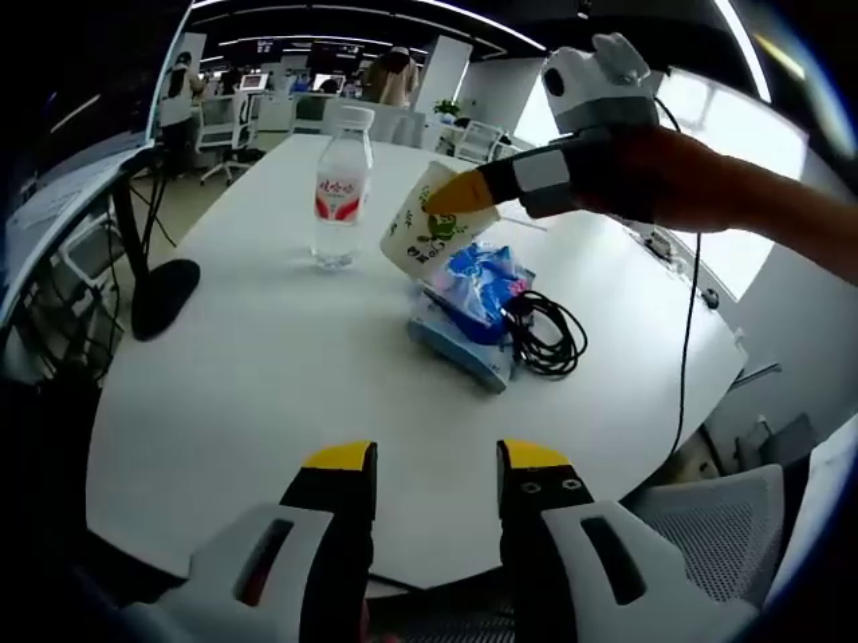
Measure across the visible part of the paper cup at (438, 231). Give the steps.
True size: about 5.4 cm
Edge pixels: (406, 199), (458, 250)
Size in the image = sqrt((458 - 406)^2 + (250 - 199)^2) = 73 px
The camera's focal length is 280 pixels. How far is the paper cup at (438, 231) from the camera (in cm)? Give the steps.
Distance from the camera = focal length * true size / size in the image = 280 * 5.4 / 73 = 20.7 cm
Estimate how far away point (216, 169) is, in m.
1.83
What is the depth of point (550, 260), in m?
0.51
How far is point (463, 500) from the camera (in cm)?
16.6
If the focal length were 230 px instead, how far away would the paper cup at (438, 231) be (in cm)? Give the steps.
Distance from the camera = focal length * true size / size in the image = 230 * 5.4 / 73 = 17.0 cm
